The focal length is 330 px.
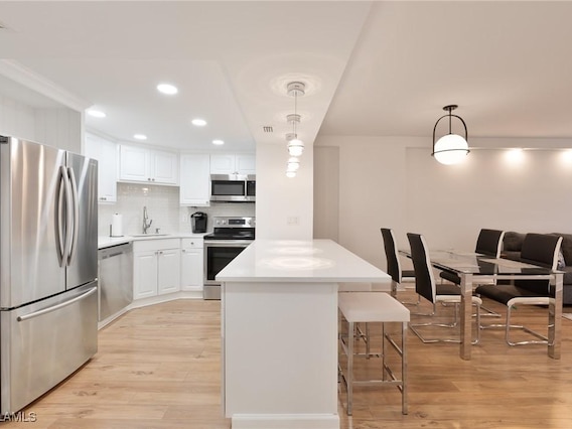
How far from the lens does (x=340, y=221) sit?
493cm

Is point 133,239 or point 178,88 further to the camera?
point 133,239

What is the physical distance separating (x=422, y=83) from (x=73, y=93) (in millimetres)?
2963

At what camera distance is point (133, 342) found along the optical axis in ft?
9.94

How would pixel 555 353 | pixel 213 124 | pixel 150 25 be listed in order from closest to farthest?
pixel 150 25 → pixel 555 353 → pixel 213 124

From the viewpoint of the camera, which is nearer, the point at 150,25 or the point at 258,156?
the point at 150,25

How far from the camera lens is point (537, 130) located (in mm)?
4451

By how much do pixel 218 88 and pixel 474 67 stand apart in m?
2.01

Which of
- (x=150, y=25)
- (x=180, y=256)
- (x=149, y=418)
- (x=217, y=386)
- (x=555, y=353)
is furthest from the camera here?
(x=180, y=256)

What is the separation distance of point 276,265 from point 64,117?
2478 millimetres

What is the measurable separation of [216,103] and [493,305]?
4192 mm

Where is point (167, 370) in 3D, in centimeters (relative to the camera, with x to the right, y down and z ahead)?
(-90, 118, 248)

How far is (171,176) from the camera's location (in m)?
5.06

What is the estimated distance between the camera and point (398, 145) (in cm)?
487

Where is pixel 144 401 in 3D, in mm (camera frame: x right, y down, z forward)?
(-896, 1183, 2073)

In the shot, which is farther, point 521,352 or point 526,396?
point 521,352

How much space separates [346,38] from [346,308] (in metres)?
1.50

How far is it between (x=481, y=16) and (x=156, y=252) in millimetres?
4153

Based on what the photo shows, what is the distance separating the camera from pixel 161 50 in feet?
5.74

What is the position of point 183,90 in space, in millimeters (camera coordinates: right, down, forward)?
(-855, -1042, 2737)

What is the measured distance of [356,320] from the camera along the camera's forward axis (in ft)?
6.30

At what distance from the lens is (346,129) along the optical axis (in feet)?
14.6

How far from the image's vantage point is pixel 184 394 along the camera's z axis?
2.15 m
